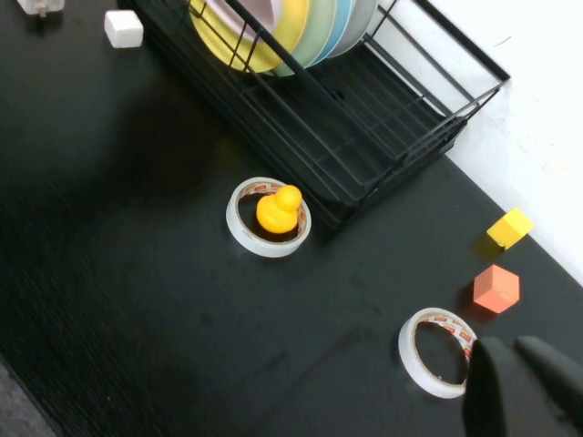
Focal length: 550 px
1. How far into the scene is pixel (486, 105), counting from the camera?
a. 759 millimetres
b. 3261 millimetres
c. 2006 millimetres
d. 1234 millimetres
a
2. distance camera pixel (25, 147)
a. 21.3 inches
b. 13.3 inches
a
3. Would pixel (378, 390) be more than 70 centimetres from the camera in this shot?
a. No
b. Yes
a
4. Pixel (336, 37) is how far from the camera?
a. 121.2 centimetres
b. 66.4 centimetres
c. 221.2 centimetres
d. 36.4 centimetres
b
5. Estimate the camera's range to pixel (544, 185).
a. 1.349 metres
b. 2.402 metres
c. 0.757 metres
c
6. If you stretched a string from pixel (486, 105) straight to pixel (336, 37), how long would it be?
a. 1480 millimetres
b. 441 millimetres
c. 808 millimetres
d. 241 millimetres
d
